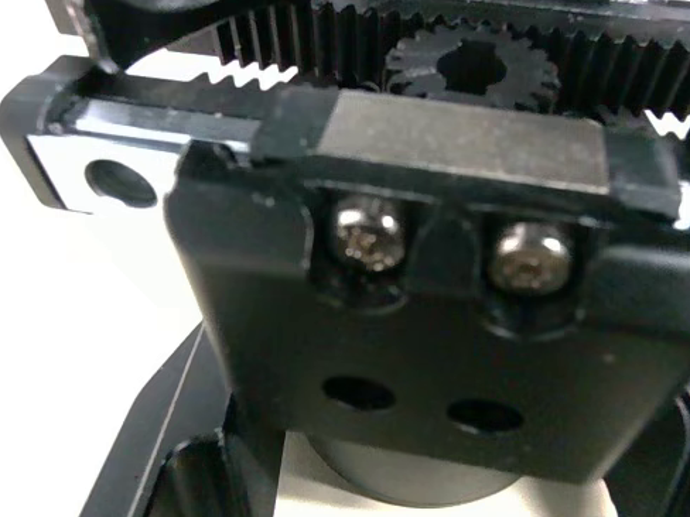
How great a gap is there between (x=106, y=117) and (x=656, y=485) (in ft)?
0.238

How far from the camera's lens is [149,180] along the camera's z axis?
2.14 inches

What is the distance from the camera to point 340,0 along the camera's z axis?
0.064 metres

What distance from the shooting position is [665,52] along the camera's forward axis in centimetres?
5.9

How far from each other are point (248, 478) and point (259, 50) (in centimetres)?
5.1

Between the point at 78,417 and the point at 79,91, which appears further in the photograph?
the point at 78,417

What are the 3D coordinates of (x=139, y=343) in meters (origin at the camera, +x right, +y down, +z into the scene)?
(-0.037, 0.015, 0.104)

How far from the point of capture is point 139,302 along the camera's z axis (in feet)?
0.362

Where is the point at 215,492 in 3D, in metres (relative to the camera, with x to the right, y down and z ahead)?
(-0.014, 0.026, 0.064)

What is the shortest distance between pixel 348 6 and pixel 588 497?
0.081 m

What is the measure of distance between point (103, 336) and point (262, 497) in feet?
0.166

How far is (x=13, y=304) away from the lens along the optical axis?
111mm

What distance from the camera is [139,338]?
105mm

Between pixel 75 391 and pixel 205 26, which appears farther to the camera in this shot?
pixel 75 391

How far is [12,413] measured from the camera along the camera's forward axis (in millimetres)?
98

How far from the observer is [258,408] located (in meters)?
0.060

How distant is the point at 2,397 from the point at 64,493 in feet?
0.073

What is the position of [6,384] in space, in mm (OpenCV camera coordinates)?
(-58, 22, 101)

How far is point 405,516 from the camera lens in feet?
0.277

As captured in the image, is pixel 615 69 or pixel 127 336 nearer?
pixel 615 69

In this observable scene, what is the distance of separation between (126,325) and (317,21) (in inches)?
2.74
